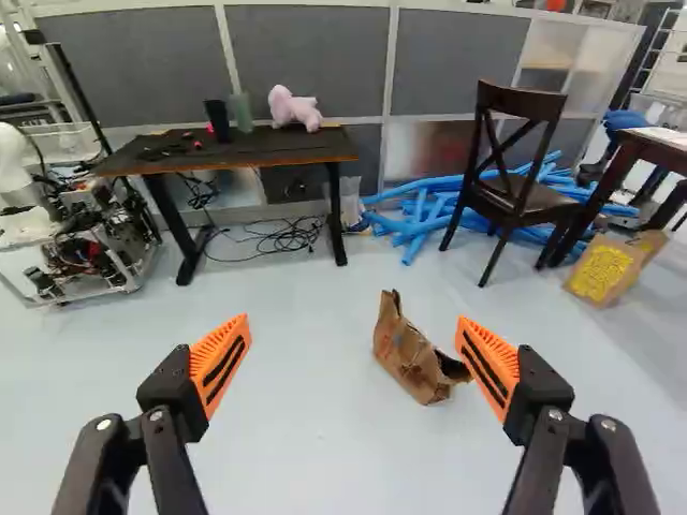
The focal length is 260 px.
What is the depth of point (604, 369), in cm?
106.0
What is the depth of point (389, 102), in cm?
160.1
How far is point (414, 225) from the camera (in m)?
1.593
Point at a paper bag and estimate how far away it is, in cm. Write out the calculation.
Location: (607, 268)
Edge pixels: (590, 242), (636, 278)
Apparent size = √((636 − 590)² + (278 − 242)²) = 58 px
Real size ≈ 27.6 cm
Distance from the camera = focal length × real size ÷ apparent size = 260 × 27.6 ÷ 58 = 123.7 cm
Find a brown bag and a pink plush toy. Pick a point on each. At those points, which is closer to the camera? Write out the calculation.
Brown bag: pixel (427, 374), depth ≈ 89.8 cm
Pink plush toy: pixel (287, 107), depth ≈ 135.8 cm
Depths: 89.8 < 135.8
Closer: brown bag
